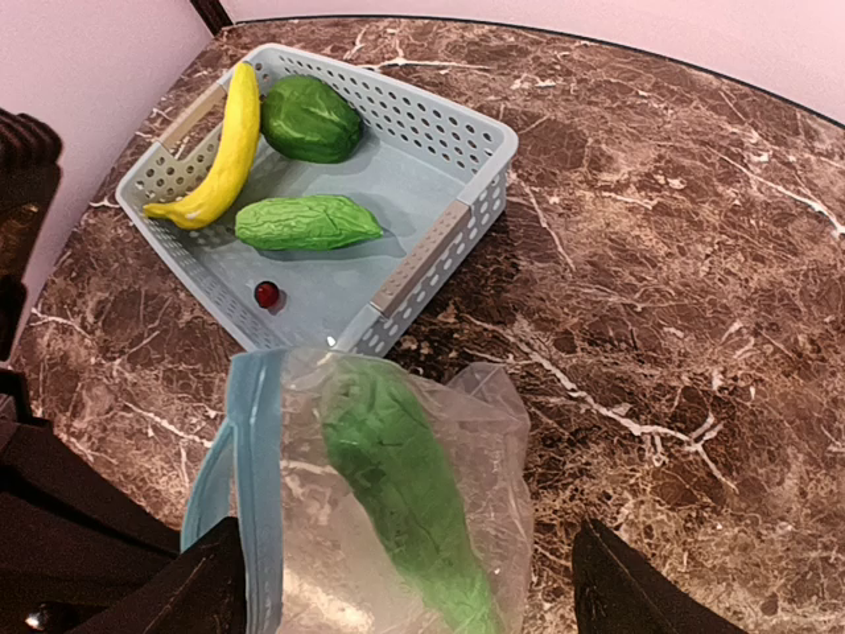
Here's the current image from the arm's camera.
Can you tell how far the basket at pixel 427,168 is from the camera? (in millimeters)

Roughly 369 mm

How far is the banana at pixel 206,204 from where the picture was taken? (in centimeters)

Roughly 35.4 cm

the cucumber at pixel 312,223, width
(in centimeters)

Roughly 4.0 cm

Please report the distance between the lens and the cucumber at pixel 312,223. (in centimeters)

Roughly 32.9 cm

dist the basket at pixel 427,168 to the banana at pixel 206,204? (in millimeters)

Roughly 192 mm

